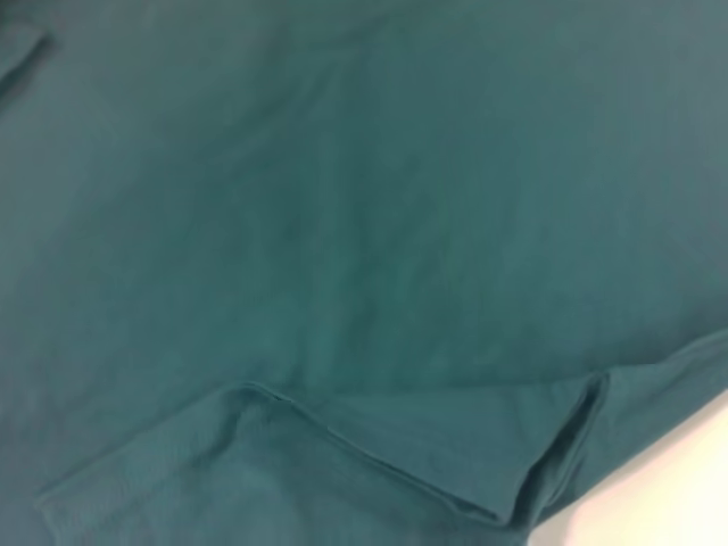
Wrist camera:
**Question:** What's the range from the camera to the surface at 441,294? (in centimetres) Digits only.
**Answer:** 29.6

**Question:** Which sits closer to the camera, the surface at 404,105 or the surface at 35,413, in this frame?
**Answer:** surface at 35,413

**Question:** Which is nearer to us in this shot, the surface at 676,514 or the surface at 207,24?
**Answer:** surface at 676,514

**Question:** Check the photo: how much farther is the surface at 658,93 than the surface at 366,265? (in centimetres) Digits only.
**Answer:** 5.9

